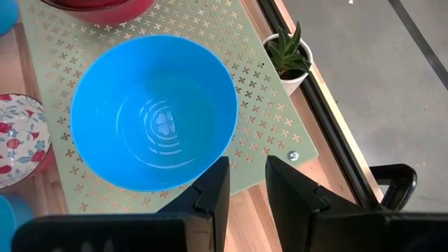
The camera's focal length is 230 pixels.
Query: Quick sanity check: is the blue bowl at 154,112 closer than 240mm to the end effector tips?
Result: Yes
